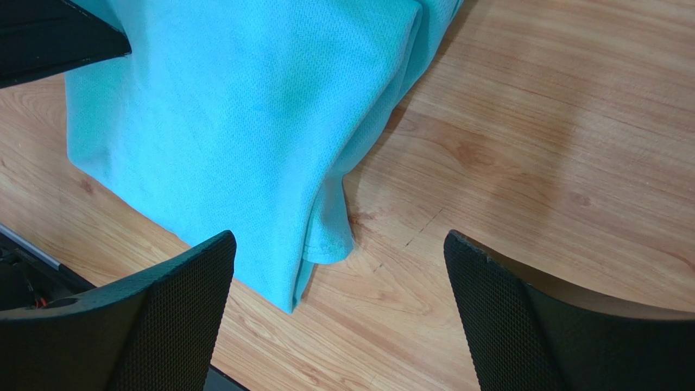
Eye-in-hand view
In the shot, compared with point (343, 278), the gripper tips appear higher.
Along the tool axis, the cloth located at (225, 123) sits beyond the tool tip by 0.084 metres.
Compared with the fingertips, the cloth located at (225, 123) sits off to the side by 0.070 metres left.
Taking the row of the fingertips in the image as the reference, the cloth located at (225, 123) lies above it.
